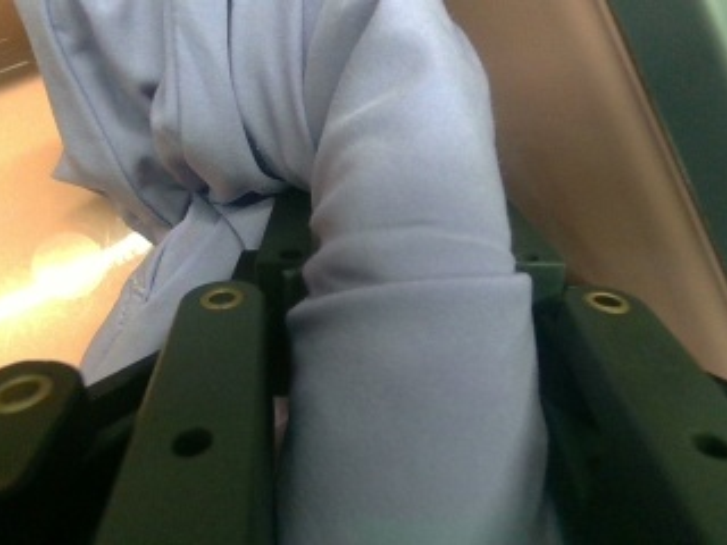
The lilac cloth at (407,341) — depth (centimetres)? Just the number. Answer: 6.8
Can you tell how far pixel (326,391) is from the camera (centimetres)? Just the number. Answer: 6.9
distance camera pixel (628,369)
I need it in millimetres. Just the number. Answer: 63
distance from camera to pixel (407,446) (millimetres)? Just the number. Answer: 63
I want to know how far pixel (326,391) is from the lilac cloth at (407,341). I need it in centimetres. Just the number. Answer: 1.3
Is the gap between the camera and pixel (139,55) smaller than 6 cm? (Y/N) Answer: N
